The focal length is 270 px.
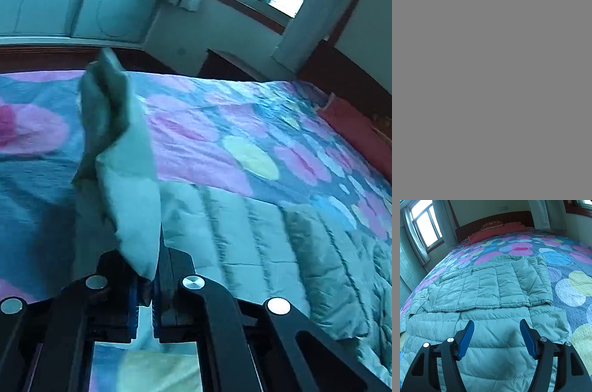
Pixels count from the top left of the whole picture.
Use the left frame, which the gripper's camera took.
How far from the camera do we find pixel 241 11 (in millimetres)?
1664

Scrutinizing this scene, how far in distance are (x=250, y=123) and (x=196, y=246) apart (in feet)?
1.29

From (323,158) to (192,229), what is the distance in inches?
22.92

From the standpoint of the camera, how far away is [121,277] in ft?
0.26

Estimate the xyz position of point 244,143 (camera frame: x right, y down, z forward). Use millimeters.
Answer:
(79, -82, 429)

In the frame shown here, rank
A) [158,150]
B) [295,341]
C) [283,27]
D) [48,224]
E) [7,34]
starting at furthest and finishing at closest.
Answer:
[283,27] → [7,34] → [158,150] → [48,224] → [295,341]

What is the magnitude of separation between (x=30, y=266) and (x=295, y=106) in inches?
40.27

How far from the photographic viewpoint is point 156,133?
307mm

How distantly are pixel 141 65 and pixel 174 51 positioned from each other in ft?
1.02

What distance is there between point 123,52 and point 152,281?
236.8 centimetres

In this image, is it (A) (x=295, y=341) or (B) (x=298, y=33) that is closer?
(A) (x=295, y=341)

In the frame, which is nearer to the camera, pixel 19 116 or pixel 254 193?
pixel 19 116

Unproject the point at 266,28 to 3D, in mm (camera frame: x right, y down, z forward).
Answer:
(554, -1152, 1632)

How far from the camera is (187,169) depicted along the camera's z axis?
28.9cm

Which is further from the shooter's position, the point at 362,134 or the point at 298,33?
the point at 298,33

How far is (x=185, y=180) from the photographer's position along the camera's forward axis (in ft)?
0.90

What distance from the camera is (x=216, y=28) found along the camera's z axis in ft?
5.89

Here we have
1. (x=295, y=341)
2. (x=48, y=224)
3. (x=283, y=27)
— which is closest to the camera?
(x=295, y=341)

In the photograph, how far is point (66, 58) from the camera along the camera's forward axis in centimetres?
154.8

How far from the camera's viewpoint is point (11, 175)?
0.17 m

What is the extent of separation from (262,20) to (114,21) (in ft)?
3.72

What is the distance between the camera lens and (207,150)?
34.6 centimetres

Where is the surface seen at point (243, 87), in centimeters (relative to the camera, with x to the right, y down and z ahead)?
(14.3, -29.9, 72.1)
